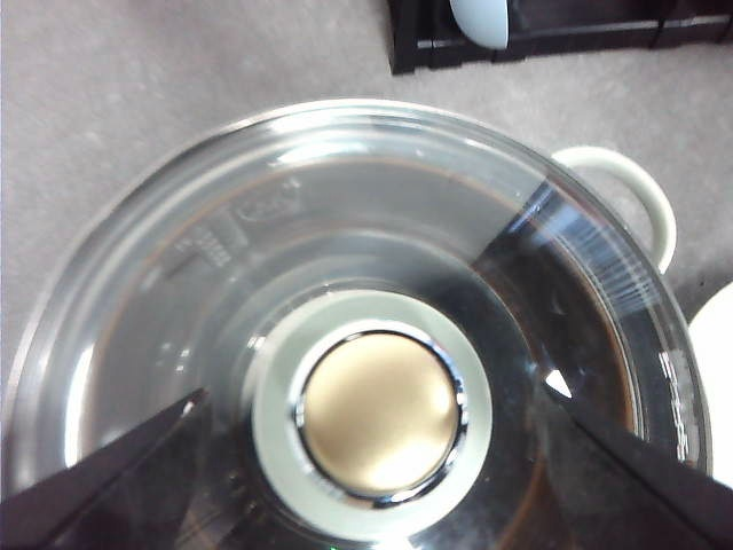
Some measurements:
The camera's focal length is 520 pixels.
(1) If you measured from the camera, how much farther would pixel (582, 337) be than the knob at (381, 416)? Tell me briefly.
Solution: That's about 10.4 centimetres.
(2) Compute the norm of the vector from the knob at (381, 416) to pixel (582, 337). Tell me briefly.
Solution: Roughly 13.8 centimetres in a straight line.
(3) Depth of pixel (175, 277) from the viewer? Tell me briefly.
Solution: Approximately 21.8 centimetres.
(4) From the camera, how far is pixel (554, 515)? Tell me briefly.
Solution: Estimated at 24.5 centimetres.
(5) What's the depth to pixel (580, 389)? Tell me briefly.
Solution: Roughly 24.4 centimetres.
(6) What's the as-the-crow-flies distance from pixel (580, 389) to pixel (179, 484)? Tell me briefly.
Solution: Best guess: 19.2 centimetres.
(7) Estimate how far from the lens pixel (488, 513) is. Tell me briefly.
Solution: Estimated at 26.8 centimetres.
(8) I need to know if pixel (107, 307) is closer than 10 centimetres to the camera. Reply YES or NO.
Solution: NO
